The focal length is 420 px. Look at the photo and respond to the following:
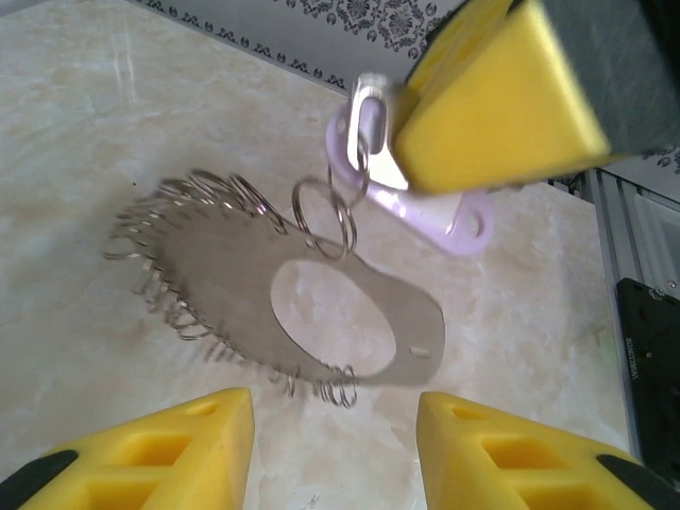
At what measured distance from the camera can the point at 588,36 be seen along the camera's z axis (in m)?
0.08

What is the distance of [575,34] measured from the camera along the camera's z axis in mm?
82

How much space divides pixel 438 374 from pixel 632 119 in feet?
0.82

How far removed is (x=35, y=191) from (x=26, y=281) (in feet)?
0.28

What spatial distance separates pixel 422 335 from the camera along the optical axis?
0.33m

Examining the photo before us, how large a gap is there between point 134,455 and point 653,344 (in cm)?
43.6

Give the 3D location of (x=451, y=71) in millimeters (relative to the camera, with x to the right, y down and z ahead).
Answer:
(26, -41, 92)

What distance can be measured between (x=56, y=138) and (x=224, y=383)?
268 millimetres

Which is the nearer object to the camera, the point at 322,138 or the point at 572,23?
the point at 572,23

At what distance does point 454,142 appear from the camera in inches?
3.46

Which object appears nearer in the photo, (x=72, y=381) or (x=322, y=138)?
(x=72, y=381)

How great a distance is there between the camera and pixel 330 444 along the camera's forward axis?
0.851ft

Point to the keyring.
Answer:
[223, 288]

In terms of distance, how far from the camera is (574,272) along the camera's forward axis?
42.2 centimetres

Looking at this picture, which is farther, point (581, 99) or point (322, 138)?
point (322, 138)

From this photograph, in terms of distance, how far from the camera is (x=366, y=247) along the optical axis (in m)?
0.37

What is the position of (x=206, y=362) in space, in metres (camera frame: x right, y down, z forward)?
(-0.082, 0.068, 0.272)

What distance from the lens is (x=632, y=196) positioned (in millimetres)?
550
